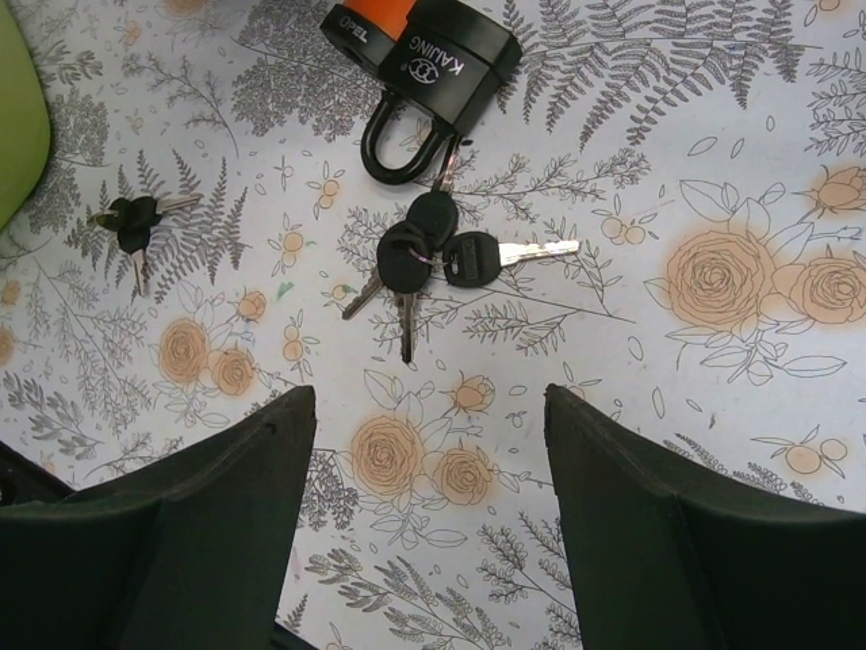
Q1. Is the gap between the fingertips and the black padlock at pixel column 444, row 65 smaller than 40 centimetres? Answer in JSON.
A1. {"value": true}

